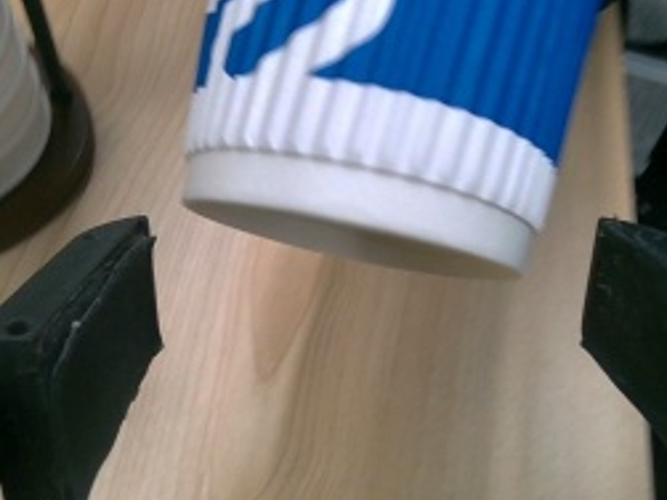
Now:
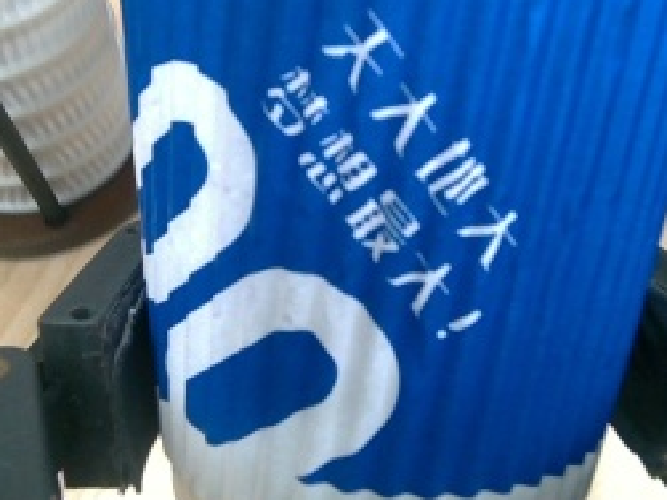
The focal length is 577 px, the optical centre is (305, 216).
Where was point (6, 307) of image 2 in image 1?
out of view
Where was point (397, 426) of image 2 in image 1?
moved
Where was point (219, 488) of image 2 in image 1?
moved
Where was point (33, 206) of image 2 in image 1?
out of view
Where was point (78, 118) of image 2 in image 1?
out of view
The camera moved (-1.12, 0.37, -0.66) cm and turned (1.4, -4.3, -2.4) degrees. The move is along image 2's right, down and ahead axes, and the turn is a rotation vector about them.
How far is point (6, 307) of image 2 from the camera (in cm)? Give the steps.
Match in image 1: out of view, so can't triangulate
Depth ≈ 19.5 cm
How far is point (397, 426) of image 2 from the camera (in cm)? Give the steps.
Match in image 1: it moved, so can't triangulate
Depth ≈ 5.9 cm
